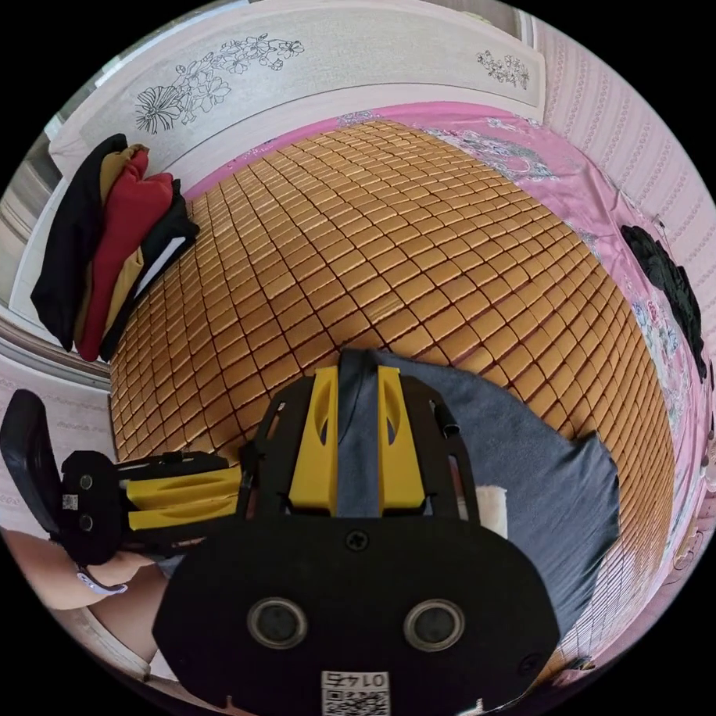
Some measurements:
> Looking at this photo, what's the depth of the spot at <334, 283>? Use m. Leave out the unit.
0.244
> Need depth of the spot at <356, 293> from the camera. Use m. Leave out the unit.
0.237
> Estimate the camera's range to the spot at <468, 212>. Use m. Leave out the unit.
0.264
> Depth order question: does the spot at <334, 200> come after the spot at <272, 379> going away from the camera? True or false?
true
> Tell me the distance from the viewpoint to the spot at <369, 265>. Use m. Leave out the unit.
0.247
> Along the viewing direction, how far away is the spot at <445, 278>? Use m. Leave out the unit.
0.231
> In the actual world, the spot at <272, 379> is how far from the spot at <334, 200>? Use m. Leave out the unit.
0.286
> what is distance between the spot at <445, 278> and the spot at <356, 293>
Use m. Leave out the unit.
0.105
